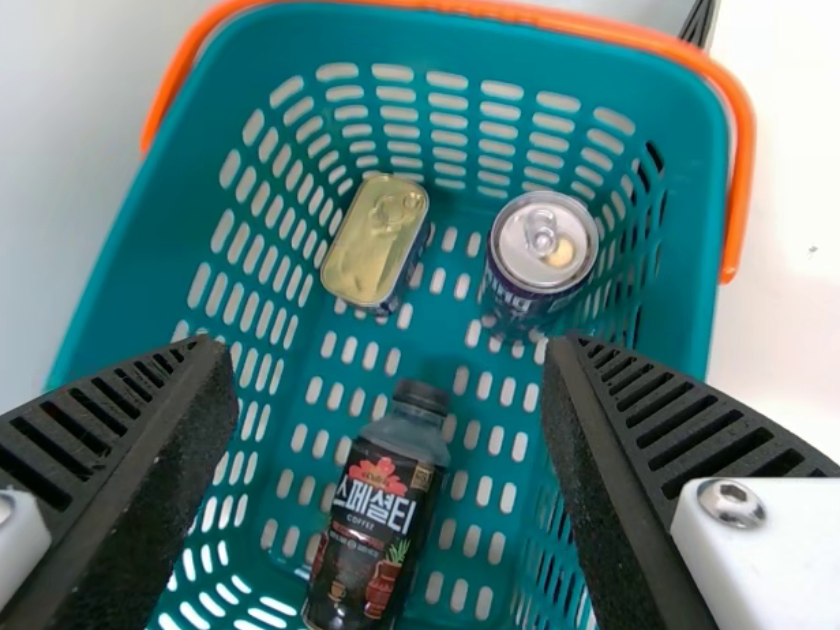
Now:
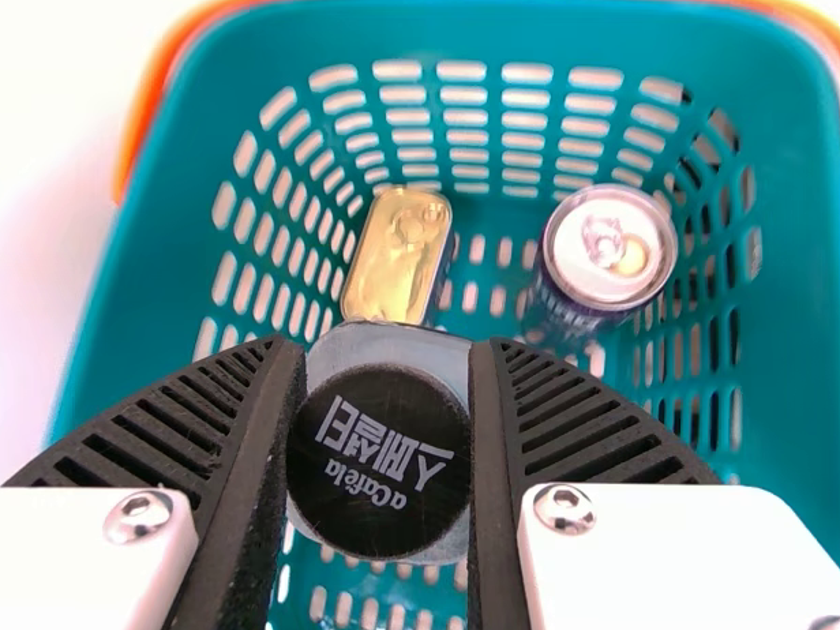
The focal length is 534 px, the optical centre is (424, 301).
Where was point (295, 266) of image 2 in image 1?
[285, 231]
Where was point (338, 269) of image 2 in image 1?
[323, 240]
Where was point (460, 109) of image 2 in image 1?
[444, 114]
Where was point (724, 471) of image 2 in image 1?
hidden
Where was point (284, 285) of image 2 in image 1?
[273, 246]
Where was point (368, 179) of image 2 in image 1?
[360, 164]
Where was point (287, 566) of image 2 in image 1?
[245, 495]
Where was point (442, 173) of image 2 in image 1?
[425, 167]
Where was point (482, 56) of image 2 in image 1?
[464, 71]
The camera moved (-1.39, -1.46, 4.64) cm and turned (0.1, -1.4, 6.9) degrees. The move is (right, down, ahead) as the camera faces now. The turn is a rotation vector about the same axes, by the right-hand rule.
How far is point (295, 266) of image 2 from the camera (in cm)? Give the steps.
Match in image 1: (285, 231)
Lens distortion: small
Without the rotation = (285, 231) rotated by (-0.1, 1.4, -6.9) degrees = (292, 249)
Disparity in y = 249 - 266 = -17 px
Pixels from centre = 249 - 301 = -52 px
Depth = (focal length * move down - pixels from centre * move ahead) / disparity = (534 * (-1.46) - (-52) * 4.64) / (-17) = (-779.64 - (-241.28)) / (-17) = -538.36 / (-17) = 31.7 cm
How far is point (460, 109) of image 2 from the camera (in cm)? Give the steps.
Match in image 1: (444, 114)
Lens distortion: small
Without the rotation = (444, 114) rotated by (-0.1, 1.4, -6.9) degrees = (434, 113)
Disparity in x = 434 - 460 = -26 px
Pixels from centre = 434 - 424 = 10 px
Depth = (focal length * move right - pixels from centre * move ahead) / disparity = (534 * (-1.39) - 10 * 4.64) / (-26) = (-742.26 - 46.4) / (-26) = -788.66 / (-26) = 30.3 cm
